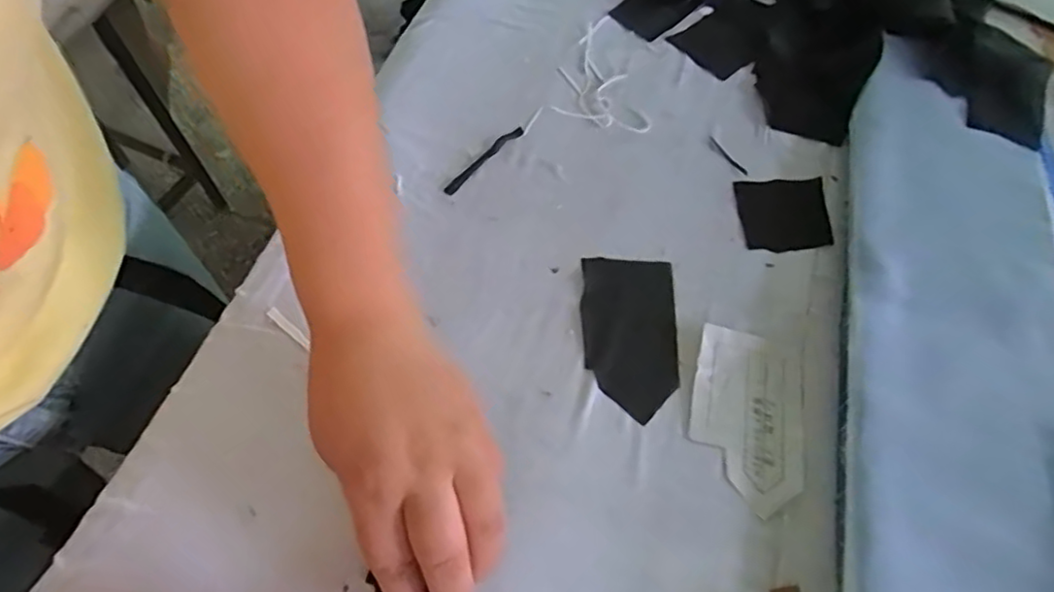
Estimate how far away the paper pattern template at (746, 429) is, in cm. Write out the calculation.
Opposite edges: (754, 335), (754, 513)
Real size ≈ 9.6 cm
Size in pixels = 513 - 335 = 178 px
Focal length ≈ 620 px
Distance from the camera = focal length × real size / size in pixels = 620 × 9.6 / 178 = 33.4 cm
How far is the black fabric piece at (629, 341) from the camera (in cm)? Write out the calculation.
Opposite edges: (632, 260), (640, 424)
Real size ≈ 9.5 cm
Size in pixels = √((640 - 632)² + (424 - 260)²) = 164 px
Distance from the camera = focal length × real size / size in pixels = 620 × 9.5 / 164 = 35.9 cm
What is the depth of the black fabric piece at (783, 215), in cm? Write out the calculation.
Opposite edges: (737, 214), (828, 214)
Real size ≈ 5.8 cm
Size in pixels = 828 - 737 = 91 px
Distance from the camera = focal length × real size / size in pixels = 620 × 5.8 / 91 = 39.5 cm
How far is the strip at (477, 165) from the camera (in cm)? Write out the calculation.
Opposite edges: (444, 193), (521, 127)
Real size ≈ 6.8 cm
Size in pixels = √((521 - 444)² + (193 - 127)²) = 101 px
Distance from the camera = focal length × real size / size in pixels = 620 × 6.8 / 101 = 41.7 cm
